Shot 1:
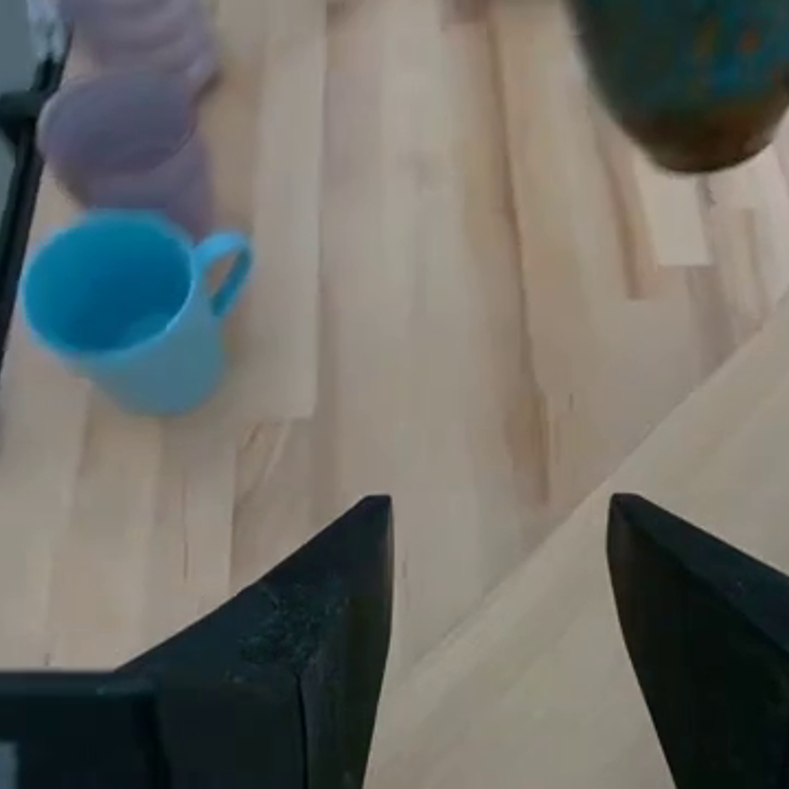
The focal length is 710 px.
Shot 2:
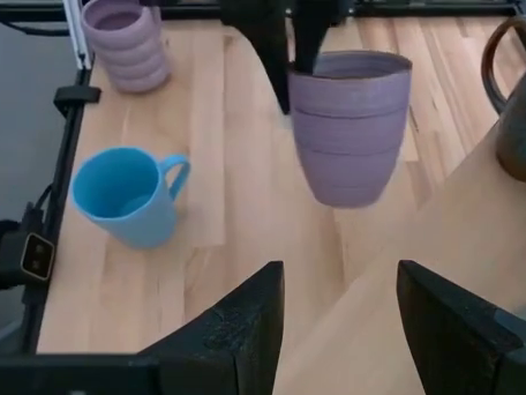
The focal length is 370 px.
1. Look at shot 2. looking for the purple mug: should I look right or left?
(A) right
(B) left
A
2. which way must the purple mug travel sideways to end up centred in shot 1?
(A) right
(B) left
A
